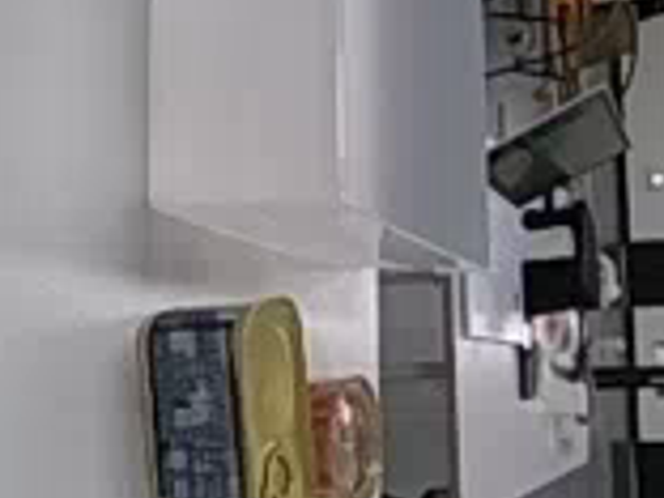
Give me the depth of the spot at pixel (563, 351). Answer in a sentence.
The scene depth at the spot at pixel (563, 351) is 1921 mm.
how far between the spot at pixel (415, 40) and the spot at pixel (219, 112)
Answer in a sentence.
Measured point to point, the spot at pixel (415, 40) and the spot at pixel (219, 112) are 289 mm apart.
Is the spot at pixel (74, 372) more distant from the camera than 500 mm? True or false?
False.
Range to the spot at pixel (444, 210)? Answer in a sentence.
The distance between the lens and the spot at pixel (444, 210) is 615 mm.
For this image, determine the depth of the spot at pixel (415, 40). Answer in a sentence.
The distance from the camera to the spot at pixel (415, 40) is 641 mm.
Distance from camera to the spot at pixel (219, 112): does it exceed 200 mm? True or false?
True.
